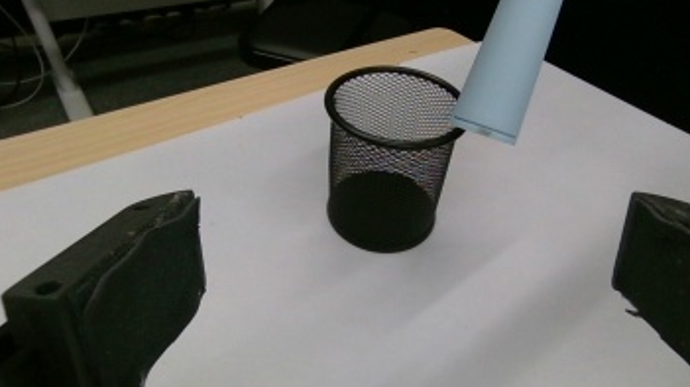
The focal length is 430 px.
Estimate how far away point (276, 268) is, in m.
0.28
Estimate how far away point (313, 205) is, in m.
0.33
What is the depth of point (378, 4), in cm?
84.5
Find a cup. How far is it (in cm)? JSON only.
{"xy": [392, 156], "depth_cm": 24.3}
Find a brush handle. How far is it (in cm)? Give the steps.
Position in the image: (512, 54)
Opposite edges: (484, 39), (544, 59)
Size in the image = sqrt((544 - 484)^2 + (59 - 39)^2) = 63 px
Real size ≈ 2.6 cm
Distance = focal length * real size / size in the image = 430 * 2.6 / 63 = 17.7 cm
